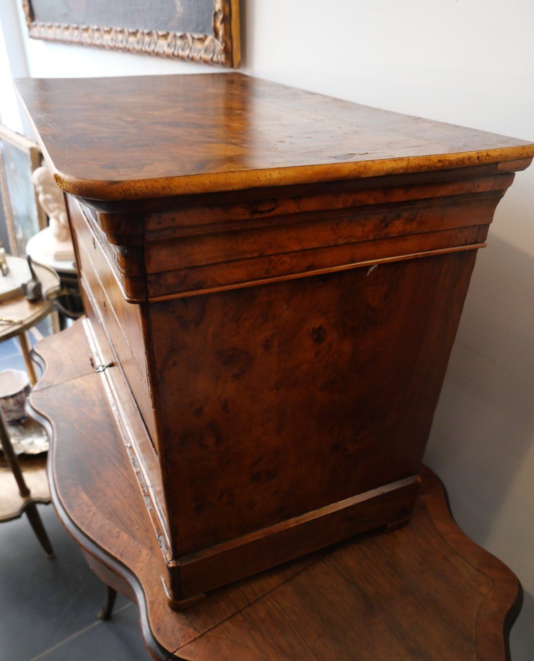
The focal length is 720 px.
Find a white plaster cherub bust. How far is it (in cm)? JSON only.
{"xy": [54, 215], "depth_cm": 197.6}
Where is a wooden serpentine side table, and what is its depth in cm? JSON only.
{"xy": [285, 599], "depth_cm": 101.2}
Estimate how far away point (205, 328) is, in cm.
82.9
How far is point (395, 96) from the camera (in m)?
1.110
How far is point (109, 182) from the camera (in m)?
0.697
